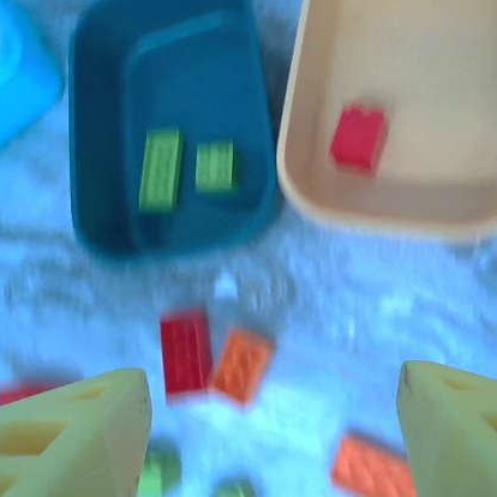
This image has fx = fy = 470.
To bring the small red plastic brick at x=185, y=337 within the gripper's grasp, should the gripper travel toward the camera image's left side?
yes
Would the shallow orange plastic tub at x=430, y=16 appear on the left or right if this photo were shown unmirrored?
right
